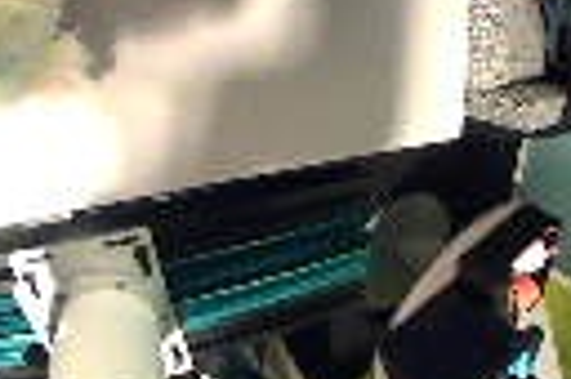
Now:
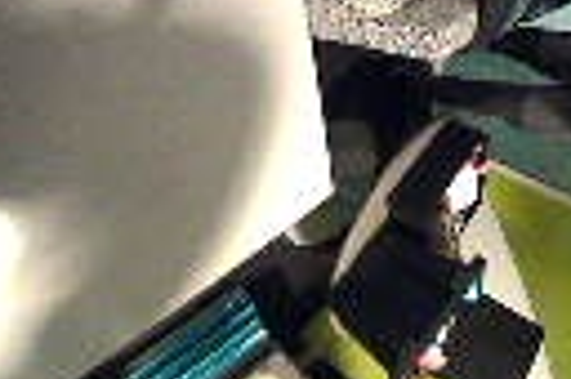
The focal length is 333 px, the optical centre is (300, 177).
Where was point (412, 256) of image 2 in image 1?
[474, 315]
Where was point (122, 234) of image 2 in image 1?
[359, 72]
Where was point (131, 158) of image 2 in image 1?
[382, 31]
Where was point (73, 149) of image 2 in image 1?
[361, 9]
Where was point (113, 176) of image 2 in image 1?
[371, 35]
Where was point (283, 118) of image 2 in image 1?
[450, 59]
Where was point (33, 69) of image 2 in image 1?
out of view
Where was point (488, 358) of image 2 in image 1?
out of view
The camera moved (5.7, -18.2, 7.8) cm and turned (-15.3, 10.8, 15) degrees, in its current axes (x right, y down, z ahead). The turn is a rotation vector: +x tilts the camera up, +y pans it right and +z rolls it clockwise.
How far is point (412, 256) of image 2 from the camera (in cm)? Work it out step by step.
In image 1: (474, 315)
Lens distortion: too large to triangulate
Depth ≈ 85.3 cm
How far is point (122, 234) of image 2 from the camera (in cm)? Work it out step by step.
In image 1: (359, 72)
Lens distortion: too large to triangulate
Depth ≈ 15.2 cm
